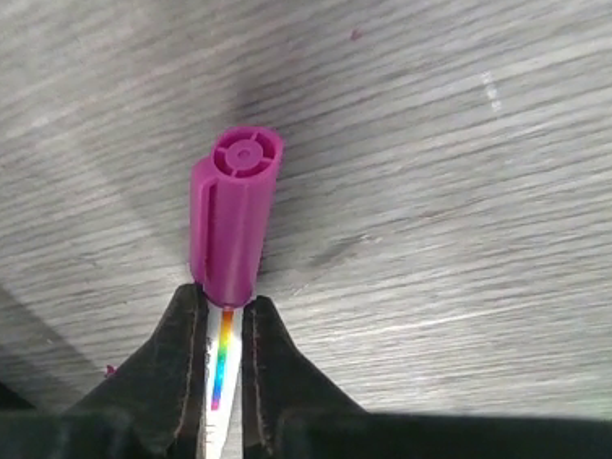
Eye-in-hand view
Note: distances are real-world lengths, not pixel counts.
What is the direct line distance between point x=221, y=359 and point x=585, y=68?
It's about 10.0 cm.
Please tell me the depth of point x=10, y=99 as seen from the camera.
I'd estimate 11.8 cm.
Give the depth of point x=221, y=359 relative to the camera.
Close to 15.5 cm.
Between point x=414, y=325 and point x=585, y=68, which is further from where the shot was taken?
Point x=414, y=325 is the farther one.
How much is the distance from point x=388, y=307 to point x=304, y=36?
It comes to 7.7 cm.
Depth check: which is nearer the camera, point x=304, y=36 or point x=388, y=307?
The nearer one is point x=304, y=36.
Any idea how far point x=0, y=88 is from point x=10, y=99?
Close to 0.3 cm.
Estimate the distance from the camera to point x=0, y=88.
That's 11.6 cm.
